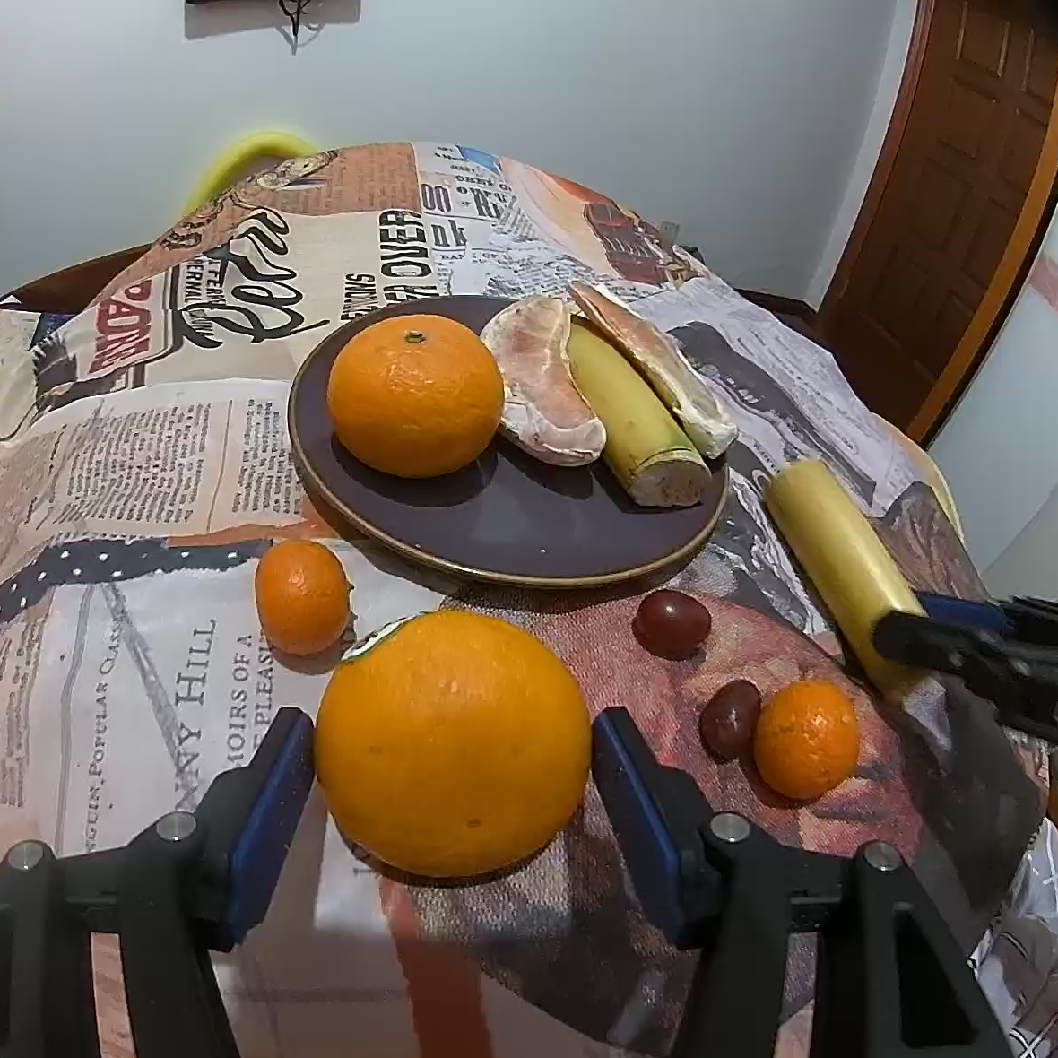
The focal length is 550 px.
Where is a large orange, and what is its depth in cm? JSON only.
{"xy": [452, 734], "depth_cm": 10.0}
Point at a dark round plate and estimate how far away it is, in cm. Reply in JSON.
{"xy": [522, 520], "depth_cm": 20.8}
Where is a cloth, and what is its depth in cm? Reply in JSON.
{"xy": [73, 532], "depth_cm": 17.0}
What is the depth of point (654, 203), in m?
1.385
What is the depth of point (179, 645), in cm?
15.3
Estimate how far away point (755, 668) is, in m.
0.171
